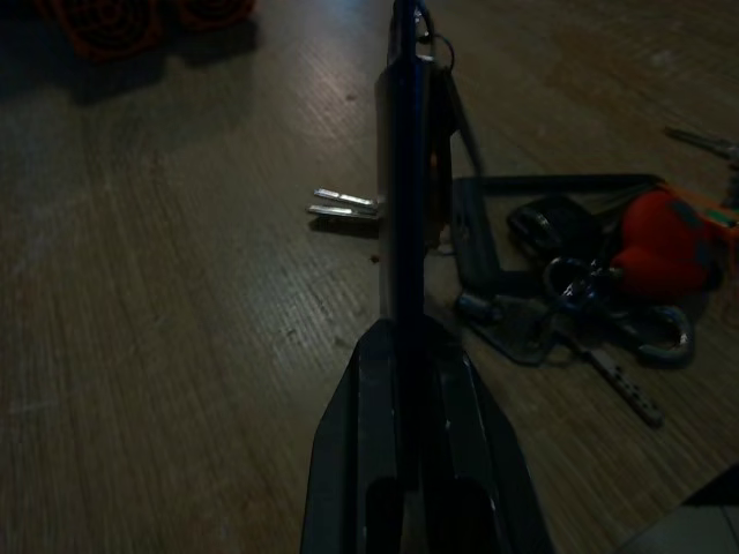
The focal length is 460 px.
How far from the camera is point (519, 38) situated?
0.320 metres

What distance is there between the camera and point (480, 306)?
6.85 inches

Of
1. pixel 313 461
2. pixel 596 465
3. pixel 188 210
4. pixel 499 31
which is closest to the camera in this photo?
pixel 313 461

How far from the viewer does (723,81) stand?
280 mm

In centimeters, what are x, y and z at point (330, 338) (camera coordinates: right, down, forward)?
(-1.5, 2.3, 18.1)

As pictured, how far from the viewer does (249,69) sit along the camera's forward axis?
30.7cm

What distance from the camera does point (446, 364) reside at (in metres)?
0.085

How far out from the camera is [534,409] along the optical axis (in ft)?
0.516

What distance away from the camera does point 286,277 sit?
0.198 m

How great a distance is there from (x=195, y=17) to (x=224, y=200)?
19.2 centimetres

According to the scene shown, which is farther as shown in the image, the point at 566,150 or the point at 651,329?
the point at 566,150

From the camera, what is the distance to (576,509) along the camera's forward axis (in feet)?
0.451

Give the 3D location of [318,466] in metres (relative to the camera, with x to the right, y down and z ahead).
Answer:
(-0.008, 0.028, 0.069)

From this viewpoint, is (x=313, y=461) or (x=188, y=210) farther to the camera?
(x=188, y=210)

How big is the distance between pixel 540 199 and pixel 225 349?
14.5cm

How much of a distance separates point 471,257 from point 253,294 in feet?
0.301

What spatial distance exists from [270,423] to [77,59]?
12.33 inches

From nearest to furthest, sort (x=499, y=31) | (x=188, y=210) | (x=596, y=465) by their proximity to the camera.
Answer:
(x=596, y=465) → (x=188, y=210) → (x=499, y=31)

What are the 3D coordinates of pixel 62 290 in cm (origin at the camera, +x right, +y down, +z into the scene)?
(-13.2, 0.5, 19.7)

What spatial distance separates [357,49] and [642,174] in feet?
0.664

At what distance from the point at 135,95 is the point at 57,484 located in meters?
0.238

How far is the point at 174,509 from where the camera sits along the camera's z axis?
5.67 inches

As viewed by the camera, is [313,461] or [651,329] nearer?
[313,461]
